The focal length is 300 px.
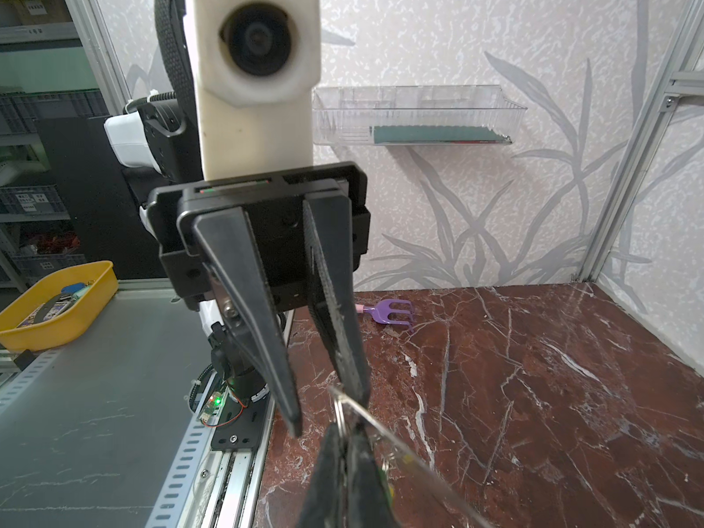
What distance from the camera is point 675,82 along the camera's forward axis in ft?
1.82

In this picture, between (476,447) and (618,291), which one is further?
(618,291)

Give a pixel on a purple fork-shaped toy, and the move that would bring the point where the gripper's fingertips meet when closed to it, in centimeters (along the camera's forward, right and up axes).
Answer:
(388, 313), offset (54.2, 8.1, -4.7)

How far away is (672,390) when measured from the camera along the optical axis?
1.613ft

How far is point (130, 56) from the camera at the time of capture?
20.98 inches

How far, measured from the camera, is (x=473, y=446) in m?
0.43

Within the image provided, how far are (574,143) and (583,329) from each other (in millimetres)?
357

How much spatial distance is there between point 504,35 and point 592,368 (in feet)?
1.87

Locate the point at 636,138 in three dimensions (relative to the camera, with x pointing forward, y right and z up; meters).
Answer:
(0.624, 0.572, 0.237)

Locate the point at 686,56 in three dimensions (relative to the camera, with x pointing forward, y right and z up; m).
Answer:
(0.541, 0.577, 0.335)

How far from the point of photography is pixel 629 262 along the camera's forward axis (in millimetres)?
676

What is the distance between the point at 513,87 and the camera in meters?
0.58

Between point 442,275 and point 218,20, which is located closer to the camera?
point 218,20

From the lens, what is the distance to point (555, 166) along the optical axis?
0.66m

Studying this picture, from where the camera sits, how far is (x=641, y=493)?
378 millimetres

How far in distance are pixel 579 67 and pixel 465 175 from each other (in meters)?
0.25

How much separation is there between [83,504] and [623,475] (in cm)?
70.0

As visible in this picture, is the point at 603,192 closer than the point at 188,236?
No
